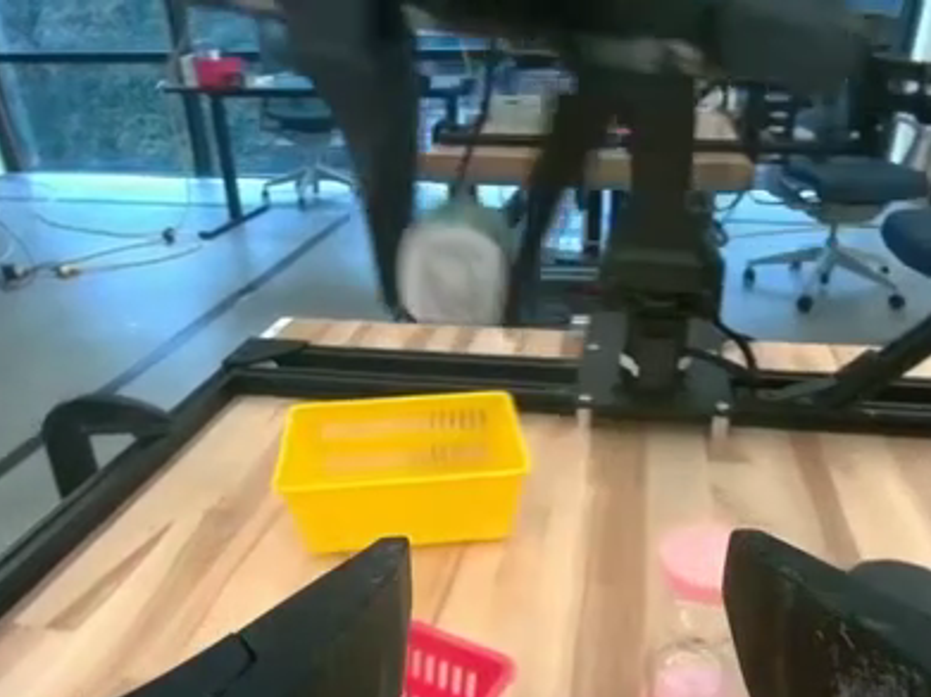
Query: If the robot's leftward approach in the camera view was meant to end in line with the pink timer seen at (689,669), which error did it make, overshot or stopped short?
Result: overshot
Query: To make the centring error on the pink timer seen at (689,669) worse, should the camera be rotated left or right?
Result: left
